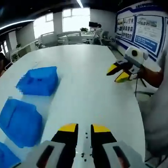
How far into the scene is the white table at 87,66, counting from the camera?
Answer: about 37.5 cm
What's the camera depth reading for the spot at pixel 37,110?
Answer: about 19.0 cm
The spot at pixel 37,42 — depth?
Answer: about 296.8 cm
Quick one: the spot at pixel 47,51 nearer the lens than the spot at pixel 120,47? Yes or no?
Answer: yes
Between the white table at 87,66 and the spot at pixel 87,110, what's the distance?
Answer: about 24.0 cm
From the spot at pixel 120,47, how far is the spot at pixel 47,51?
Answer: about 296.9 cm
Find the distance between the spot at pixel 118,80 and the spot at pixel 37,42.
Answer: about 447.2 cm
